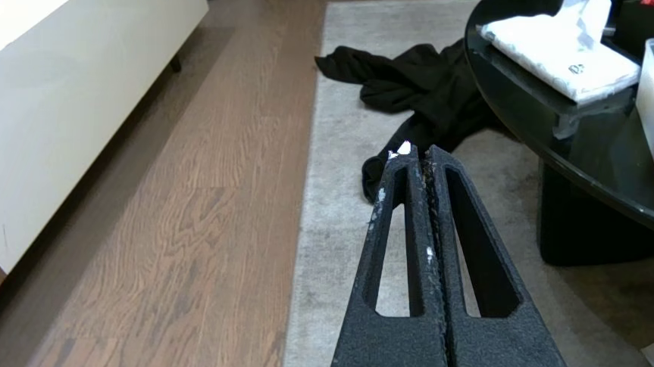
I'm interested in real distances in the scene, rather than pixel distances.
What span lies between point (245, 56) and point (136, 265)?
88.6 centimetres

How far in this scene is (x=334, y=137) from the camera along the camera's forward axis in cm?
122.9

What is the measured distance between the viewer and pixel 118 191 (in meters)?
1.143

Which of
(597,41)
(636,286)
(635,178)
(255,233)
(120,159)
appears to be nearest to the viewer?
(635,178)

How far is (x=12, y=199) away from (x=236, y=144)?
51.4cm

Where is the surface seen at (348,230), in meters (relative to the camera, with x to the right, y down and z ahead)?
(0.048, 0.092, 0.975)

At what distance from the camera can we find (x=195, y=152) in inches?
48.61

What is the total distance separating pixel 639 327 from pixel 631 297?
2.21 inches

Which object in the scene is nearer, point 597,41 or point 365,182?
point 597,41

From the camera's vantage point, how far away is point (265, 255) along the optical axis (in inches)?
37.45

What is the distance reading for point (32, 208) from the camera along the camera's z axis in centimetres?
87.4

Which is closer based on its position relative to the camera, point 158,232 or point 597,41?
point 597,41

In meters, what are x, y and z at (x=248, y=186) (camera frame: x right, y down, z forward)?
(-0.167, 0.005, 1.114)

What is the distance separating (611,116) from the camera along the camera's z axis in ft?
1.607

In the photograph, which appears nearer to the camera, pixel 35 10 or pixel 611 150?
pixel 611 150

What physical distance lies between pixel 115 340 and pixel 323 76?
92.3 cm

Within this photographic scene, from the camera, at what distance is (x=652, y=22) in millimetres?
544

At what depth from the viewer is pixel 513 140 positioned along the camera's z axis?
3.560 ft

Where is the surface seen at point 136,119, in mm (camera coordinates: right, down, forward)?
(-504, -173, 1375)

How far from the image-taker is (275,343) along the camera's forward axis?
807mm

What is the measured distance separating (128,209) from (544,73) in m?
0.891

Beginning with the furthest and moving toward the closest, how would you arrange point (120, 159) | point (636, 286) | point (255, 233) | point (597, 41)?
point (120, 159), point (255, 233), point (636, 286), point (597, 41)

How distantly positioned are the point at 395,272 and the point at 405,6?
4.294ft
